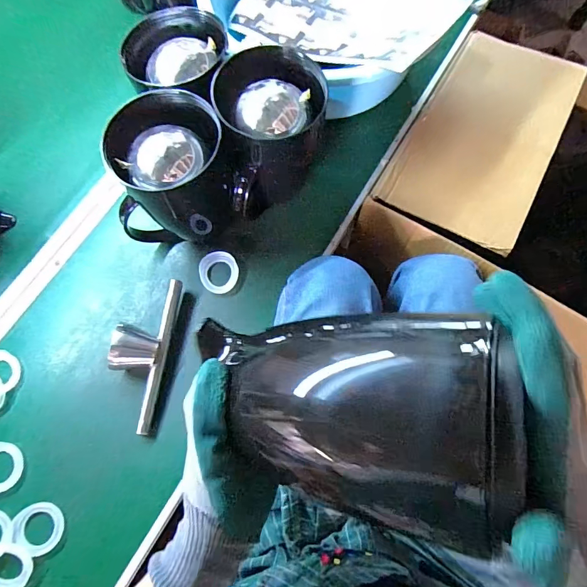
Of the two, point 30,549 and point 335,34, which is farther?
point 335,34

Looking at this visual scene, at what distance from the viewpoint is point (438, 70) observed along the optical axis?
2.263 ft

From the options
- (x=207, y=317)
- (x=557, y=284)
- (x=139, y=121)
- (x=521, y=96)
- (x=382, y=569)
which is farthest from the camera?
(x=557, y=284)

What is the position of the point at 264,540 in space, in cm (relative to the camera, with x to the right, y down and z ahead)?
(-2.9, 25.0, 40.2)

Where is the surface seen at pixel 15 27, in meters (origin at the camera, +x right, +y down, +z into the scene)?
(-0.581, -0.558, 0.835)

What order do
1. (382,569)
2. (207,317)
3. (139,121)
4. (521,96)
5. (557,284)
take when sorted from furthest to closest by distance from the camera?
(557,284) > (521,96) > (207,317) > (139,121) > (382,569)

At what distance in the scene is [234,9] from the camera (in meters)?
0.642

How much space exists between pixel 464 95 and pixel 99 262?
2.109 feet

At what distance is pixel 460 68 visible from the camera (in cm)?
68.2

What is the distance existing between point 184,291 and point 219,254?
7.3cm

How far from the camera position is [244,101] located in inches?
18.54

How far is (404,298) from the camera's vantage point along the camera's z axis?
53.4 centimetres

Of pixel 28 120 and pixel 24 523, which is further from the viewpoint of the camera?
pixel 28 120

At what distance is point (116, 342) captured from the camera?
49.5cm

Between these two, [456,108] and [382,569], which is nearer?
[382,569]

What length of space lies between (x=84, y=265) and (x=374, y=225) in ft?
1.449

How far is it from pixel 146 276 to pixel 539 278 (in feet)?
2.391

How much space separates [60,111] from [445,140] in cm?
79.9

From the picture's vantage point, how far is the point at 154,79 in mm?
503

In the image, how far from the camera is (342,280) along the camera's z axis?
0.483 meters

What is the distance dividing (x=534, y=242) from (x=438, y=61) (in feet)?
1.253

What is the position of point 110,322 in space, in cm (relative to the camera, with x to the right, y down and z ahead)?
(-25.7, 4.0, 56.0)

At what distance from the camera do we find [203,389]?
25.3cm
